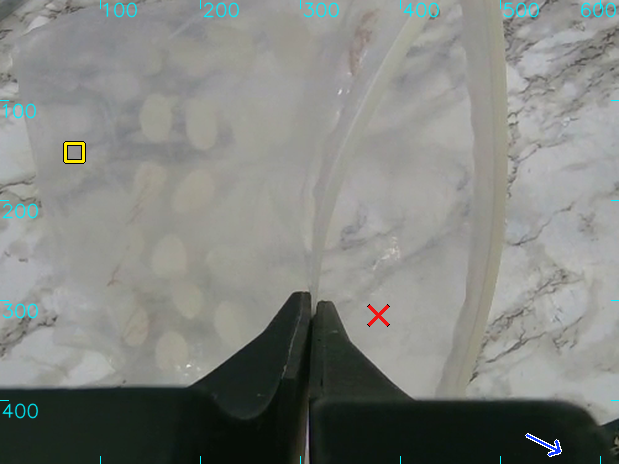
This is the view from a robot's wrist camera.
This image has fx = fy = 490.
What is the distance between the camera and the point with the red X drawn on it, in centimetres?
34.3 cm
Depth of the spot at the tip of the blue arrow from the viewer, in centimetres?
2.9 cm
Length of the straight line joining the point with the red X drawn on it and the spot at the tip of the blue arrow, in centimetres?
31.9 cm
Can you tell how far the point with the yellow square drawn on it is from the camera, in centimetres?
34.9 cm
